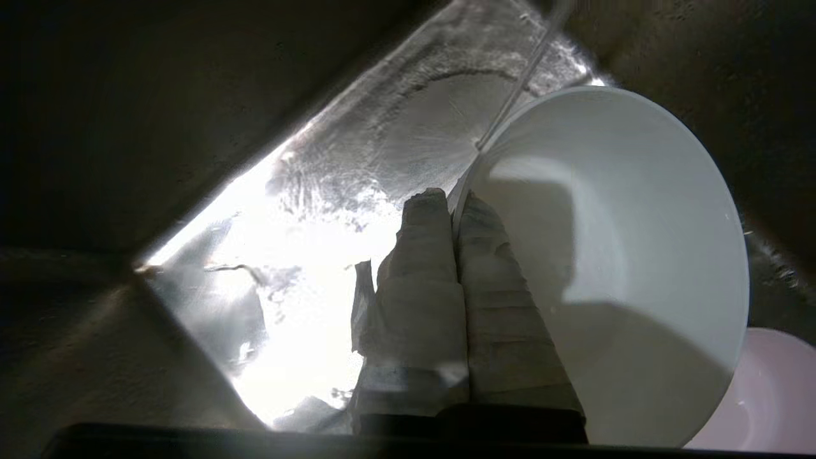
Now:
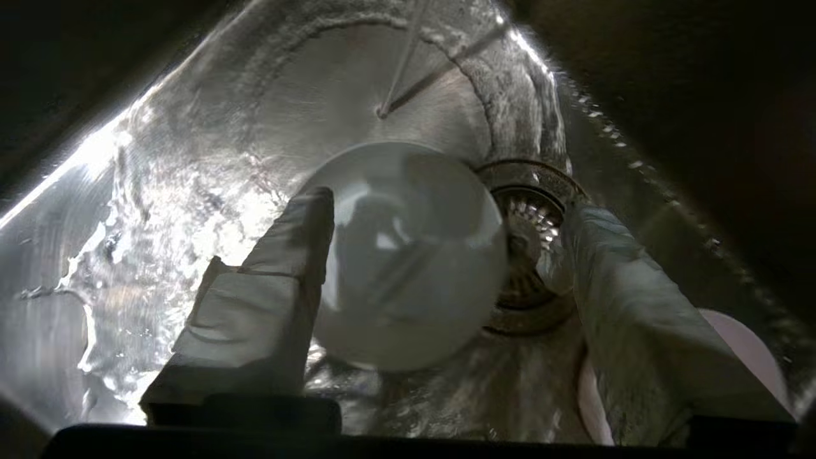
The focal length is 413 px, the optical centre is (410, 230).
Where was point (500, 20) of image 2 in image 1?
[583, 71]
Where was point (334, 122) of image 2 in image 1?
[440, 150]
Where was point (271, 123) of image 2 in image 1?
[391, 150]
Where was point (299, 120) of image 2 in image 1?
[413, 149]
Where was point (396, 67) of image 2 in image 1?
[493, 108]
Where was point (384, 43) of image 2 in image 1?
[484, 89]
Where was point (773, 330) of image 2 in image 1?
out of view
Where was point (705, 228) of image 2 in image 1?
[778, 259]
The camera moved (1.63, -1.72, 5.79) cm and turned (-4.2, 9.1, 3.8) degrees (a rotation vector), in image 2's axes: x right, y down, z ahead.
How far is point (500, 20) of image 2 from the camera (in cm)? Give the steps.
Same point in image 1: (583, 71)
Lens distortion: small
Corrected for the turn = (583, 71) rotated by (4.2, -9.1, -3.8) degrees = (503, 35)
Parallax in y = 35 - 20 = 15 px
Pixels from centre = 35 - 230 = -195 px
Depth = (focal length * move down - pixels from centre * move ahead) / parallax = (413 * (-1.72) - (-195) * 5.79) / 15 = (-710.36 - (-1129.05)) / 15 = 418.69 / 15 = 27.9 cm
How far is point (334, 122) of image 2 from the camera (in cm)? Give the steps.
Same point in image 1: (440, 150)
Lens distortion: small
Corrected for the turn = (440, 150) rotated by (4.2, -9.1, -3.8) degrees = (368, 118)
Parallax in x = 368 - 334 = 34 px
Pixels from centre = 368 - 410 = -42 px
Depth = (focal length * move right - pixels from centre * move ahead) / parallax = (413 * 1.63 - (-42) * 5.79) / 34 = (673.19 - (-243.18)) / 34 = 916.37 / 34 = 27.0 cm
